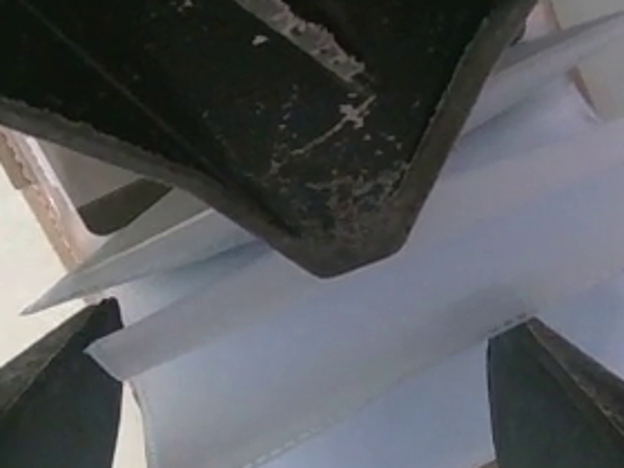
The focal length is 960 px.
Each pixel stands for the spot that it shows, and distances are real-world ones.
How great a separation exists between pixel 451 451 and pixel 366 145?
0.349 ft

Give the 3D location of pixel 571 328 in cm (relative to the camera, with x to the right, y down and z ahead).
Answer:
(5.1, 1.9, 18.9)

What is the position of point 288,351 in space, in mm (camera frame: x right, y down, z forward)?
(-4, 19, 154)

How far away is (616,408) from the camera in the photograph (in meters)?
0.10

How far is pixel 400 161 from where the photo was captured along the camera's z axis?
10.1 cm

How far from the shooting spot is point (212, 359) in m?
0.15

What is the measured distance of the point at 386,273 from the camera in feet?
0.52

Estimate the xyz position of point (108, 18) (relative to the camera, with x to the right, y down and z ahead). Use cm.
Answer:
(-1.8, -1.9, 8.3)

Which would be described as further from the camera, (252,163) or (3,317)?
(3,317)

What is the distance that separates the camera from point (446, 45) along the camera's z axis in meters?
0.09

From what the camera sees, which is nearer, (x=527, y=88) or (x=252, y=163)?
(x=252, y=163)

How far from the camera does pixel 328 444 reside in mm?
183

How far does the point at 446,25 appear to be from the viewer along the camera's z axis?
86mm

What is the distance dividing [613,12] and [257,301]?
0.09 meters

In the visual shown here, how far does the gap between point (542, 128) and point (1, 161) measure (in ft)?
0.32

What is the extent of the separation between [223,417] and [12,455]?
0.06 m

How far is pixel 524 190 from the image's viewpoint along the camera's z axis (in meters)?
0.17

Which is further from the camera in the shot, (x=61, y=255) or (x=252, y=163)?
(x=61, y=255)

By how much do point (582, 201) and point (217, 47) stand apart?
0.11m

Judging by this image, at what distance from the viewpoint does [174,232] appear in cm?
16.0
